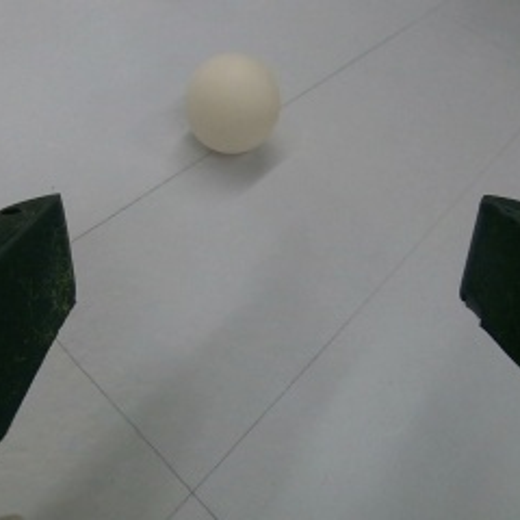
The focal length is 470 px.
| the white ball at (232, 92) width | 37 mm |
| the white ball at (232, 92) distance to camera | 179 mm |
